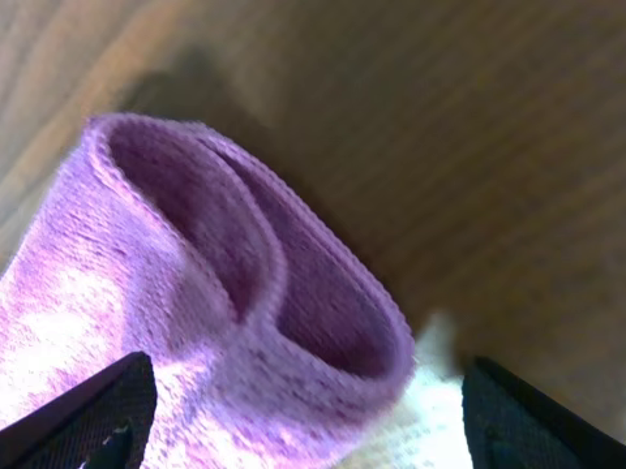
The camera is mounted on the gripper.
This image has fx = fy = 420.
Under 2cm from my fingertips to the purple cloth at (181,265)? Return a boolean.
Answer: False
